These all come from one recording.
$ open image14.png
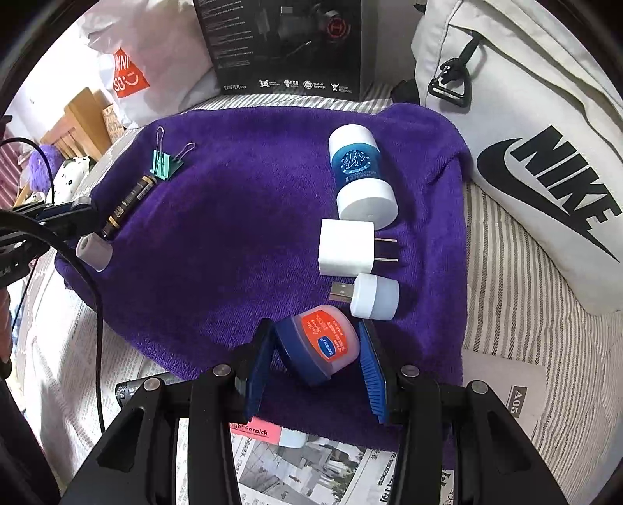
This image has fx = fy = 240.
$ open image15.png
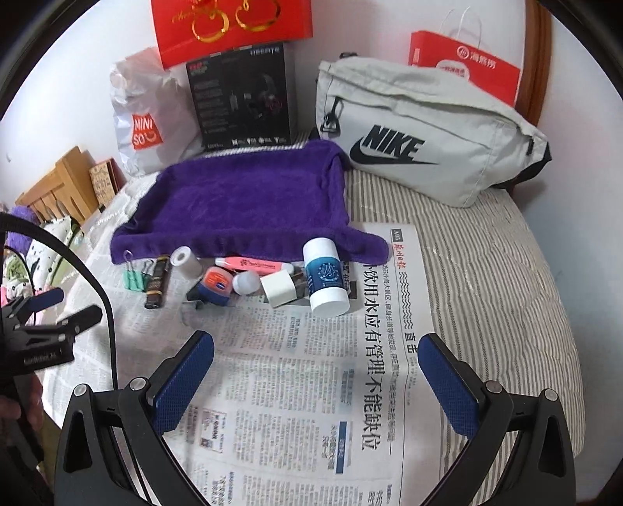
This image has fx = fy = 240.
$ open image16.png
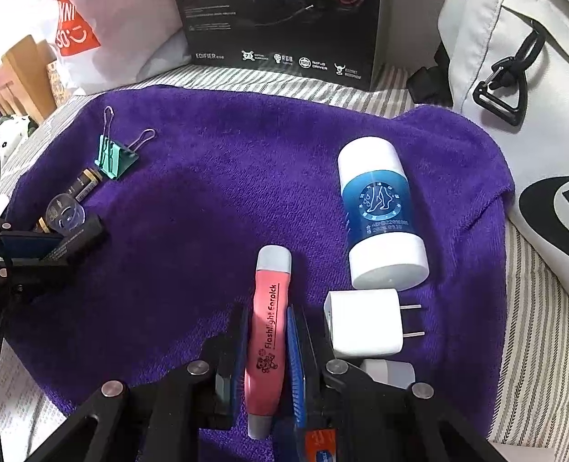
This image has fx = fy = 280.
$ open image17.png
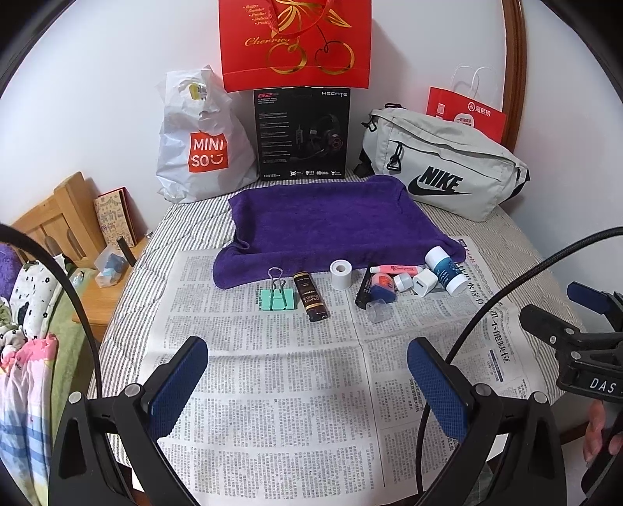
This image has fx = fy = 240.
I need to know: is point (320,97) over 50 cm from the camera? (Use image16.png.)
no
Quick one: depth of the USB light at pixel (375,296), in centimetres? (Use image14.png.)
Maybe 11.2 cm.
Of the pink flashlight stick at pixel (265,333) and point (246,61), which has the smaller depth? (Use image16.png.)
I'd say the pink flashlight stick at pixel (265,333).
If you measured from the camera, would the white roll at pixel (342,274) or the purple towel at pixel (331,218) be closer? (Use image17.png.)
The white roll.
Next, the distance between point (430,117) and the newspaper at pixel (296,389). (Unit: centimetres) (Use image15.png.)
Looks like 37.7 cm.
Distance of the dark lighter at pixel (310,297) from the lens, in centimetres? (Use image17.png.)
About 30.4 cm from the camera.
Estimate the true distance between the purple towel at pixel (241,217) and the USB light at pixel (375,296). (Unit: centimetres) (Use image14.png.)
Close to 11.0 cm.
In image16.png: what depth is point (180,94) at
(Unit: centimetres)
That's 18.6 cm.
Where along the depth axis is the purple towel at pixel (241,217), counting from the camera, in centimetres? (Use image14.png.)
The camera is 16.5 cm from the purple towel at pixel (241,217).
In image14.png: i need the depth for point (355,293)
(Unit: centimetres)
Its depth is about 11.5 cm.
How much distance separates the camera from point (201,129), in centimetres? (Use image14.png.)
The camera is 20.3 cm from point (201,129).
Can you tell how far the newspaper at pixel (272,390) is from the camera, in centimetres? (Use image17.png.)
About 22.2 cm.
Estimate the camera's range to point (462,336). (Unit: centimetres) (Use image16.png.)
Looks like 10.3 cm.
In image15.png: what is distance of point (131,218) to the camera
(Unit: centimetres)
Close to 29.6 cm.
